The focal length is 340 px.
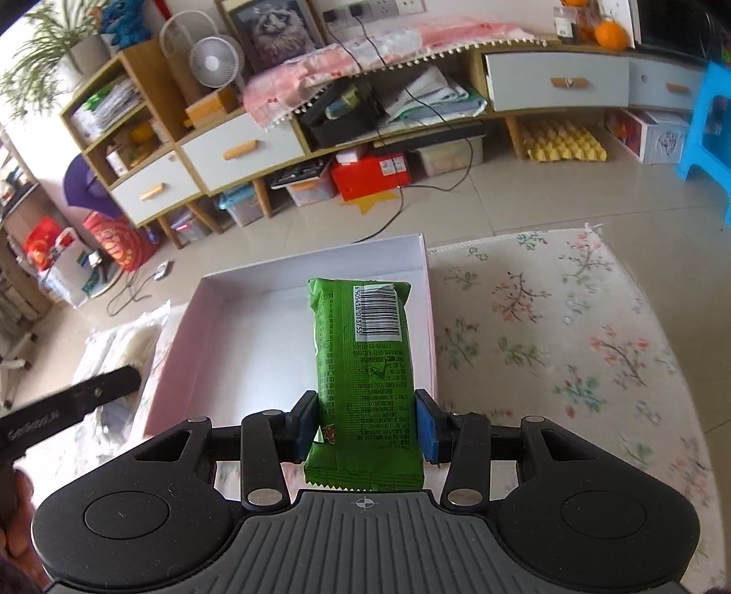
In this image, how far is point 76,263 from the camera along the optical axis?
4.043 feet

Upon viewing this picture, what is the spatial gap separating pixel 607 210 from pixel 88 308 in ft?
7.170

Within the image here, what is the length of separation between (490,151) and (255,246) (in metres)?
0.792

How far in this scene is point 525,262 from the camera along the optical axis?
27.5 cm

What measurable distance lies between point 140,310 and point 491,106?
1320 millimetres

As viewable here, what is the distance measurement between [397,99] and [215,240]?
804 millimetres

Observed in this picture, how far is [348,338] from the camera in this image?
12.8cm

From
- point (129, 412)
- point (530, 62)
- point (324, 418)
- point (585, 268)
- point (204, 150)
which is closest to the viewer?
point (324, 418)

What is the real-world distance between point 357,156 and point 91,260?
143.0 cm

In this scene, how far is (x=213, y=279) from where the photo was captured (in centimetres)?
33.1

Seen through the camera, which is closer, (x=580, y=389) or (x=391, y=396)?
(x=391, y=396)

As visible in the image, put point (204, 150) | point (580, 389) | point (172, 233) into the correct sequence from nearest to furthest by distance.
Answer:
point (580, 389)
point (204, 150)
point (172, 233)

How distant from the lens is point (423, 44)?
2.011ft

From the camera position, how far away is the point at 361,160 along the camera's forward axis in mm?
906

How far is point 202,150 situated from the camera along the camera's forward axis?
876 millimetres

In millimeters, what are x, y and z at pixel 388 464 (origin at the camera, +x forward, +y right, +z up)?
(110, 7, -51)

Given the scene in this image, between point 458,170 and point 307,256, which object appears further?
point 458,170

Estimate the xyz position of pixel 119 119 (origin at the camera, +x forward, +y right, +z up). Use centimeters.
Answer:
(74.7, -79.9, 63.4)

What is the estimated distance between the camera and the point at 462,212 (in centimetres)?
80.0

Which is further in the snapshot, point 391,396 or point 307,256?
point 307,256

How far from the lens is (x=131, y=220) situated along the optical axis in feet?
3.629

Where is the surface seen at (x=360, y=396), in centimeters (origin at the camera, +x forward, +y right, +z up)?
(11.9, -0.2, -2.9)
